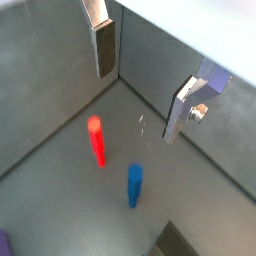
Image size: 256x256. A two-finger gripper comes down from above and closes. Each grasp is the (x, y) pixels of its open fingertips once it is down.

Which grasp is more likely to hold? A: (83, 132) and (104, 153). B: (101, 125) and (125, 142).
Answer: A

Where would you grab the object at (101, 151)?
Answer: [[85, 142], [108, 134]]

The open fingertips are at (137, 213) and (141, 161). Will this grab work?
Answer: Yes

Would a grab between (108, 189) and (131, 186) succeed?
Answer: No

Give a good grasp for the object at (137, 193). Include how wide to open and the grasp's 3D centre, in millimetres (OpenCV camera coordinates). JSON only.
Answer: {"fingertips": [[120, 181], [147, 187]], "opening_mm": 42, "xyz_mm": [14, 63, 237]}

